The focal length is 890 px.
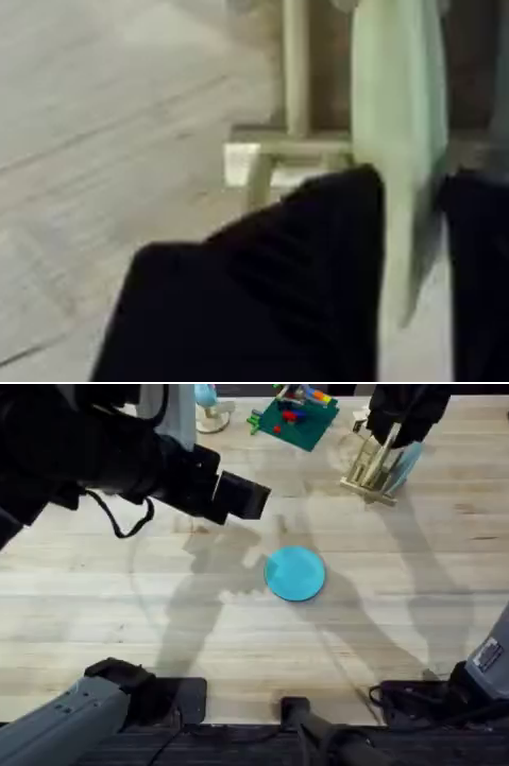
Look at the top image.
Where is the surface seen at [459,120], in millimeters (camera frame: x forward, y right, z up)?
(303, 71, 24)

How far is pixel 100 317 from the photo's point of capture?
347 millimetres

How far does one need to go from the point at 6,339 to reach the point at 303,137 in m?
0.138

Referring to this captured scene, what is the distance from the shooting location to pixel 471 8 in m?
0.288

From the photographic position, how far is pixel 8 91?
31.7 cm

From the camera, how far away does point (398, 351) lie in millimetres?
346

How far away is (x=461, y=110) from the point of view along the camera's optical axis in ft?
0.989

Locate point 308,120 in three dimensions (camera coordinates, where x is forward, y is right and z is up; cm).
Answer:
(30.2, 1.8, 2.4)

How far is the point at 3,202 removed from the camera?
13.10 inches

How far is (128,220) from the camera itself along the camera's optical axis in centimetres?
33.1

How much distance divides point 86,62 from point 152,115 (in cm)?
2.8

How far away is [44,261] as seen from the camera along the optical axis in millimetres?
340

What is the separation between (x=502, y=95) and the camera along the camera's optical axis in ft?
0.938

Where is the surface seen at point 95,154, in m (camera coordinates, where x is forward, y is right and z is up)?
(0.323, -0.053, 0.013)
